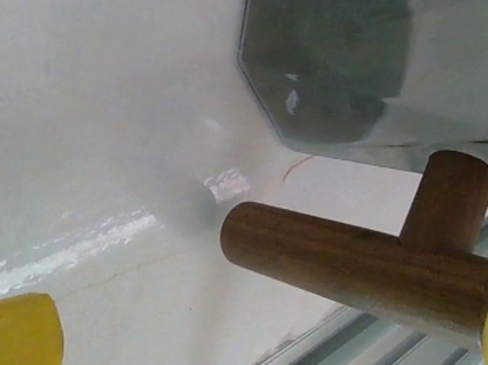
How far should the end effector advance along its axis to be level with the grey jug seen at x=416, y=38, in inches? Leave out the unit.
2.1
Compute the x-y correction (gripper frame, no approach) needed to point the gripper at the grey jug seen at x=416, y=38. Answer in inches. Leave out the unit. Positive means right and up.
(+1.3, +1.4)
